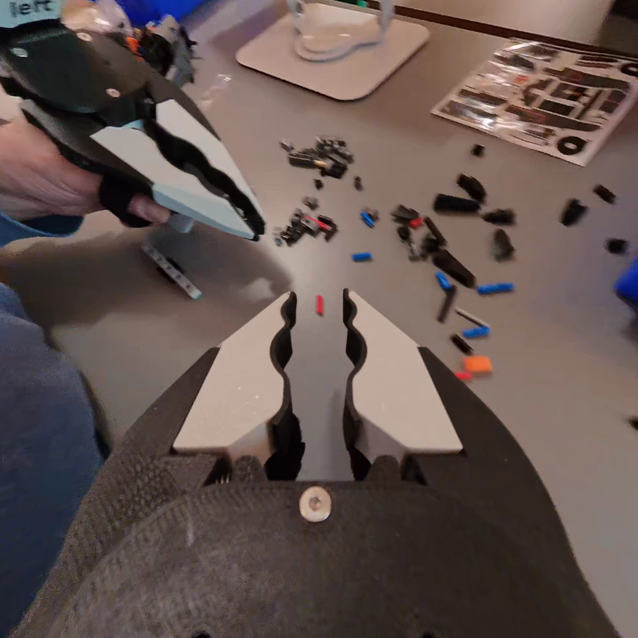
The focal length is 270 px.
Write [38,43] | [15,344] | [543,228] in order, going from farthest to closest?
1. [543,228]
2. [15,344]
3. [38,43]

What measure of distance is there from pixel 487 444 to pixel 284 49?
514 millimetres

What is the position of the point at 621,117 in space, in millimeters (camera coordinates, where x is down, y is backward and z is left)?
(-186, -246, -278)

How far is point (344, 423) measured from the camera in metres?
0.080

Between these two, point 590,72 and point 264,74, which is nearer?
point 590,72

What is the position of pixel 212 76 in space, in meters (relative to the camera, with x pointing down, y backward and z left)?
(-0.342, -0.377, 0.150)

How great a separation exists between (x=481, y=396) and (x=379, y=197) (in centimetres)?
18.8

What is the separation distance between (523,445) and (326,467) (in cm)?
12.1

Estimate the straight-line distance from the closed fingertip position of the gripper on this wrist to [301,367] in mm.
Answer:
71

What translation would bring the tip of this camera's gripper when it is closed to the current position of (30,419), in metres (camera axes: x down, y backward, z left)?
(0.077, -0.014, 0.179)

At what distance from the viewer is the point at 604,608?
132mm

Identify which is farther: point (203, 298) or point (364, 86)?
point (364, 86)

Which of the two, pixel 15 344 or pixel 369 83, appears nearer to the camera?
pixel 15 344

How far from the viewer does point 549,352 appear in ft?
0.591

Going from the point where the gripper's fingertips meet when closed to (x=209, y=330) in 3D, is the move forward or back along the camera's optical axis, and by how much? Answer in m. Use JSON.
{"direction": "forward", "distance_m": 0.071}

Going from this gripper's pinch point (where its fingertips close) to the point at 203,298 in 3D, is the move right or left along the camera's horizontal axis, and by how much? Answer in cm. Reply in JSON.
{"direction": "left", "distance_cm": 10.2}

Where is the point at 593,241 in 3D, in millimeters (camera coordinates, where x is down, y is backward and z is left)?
(-59, -205, -210)

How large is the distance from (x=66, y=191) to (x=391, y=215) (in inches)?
9.89

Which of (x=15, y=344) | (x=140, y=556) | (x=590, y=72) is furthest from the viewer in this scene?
(x=590, y=72)

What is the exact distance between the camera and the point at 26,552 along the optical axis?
14.5 centimetres

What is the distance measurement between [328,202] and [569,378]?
231 millimetres

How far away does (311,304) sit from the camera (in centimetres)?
21.9

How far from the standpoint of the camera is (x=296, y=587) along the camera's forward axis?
0.132 feet

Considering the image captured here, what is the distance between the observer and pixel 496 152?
0.253 m

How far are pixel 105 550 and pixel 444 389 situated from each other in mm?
82

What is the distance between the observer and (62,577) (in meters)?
0.044

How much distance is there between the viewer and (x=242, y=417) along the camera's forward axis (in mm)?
69
